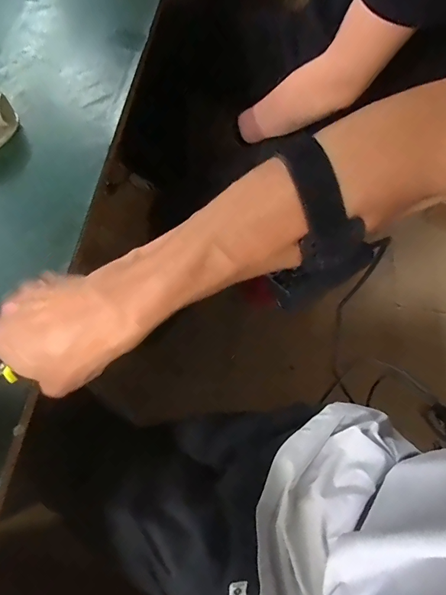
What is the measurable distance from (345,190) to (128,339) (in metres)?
0.144

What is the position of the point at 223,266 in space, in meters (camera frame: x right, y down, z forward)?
(0.000, -0.016, 0.218)

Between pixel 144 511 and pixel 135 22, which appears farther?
pixel 135 22

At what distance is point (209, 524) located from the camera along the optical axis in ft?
1.394

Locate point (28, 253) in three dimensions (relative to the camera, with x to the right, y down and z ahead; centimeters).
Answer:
(-21.9, -4.7, 42.0)

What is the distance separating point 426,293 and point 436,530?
1.150 m

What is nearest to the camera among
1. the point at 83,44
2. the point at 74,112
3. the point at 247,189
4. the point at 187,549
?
the point at 247,189

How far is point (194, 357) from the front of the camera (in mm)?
733

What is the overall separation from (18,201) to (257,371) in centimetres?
48.0

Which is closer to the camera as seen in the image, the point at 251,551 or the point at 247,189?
the point at 247,189

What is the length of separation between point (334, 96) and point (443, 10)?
0.295 m

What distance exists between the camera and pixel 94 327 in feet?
0.731

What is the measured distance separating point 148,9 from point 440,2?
0.508m

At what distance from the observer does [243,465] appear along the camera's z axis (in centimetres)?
47.2

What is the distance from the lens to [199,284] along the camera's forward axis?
0.216 m

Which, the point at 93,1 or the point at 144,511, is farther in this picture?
the point at 93,1

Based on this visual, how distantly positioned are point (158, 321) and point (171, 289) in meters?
0.020

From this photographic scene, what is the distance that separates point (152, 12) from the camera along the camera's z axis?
0.602m

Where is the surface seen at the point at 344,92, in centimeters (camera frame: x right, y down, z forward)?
(18.5, -31.3, 63.3)

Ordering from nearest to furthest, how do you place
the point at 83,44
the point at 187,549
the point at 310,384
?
the point at 187,549 → the point at 83,44 → the point at 310,384

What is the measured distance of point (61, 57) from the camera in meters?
0.557

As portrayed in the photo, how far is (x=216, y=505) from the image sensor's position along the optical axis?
1.457 feet

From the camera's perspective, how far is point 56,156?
48.9cm
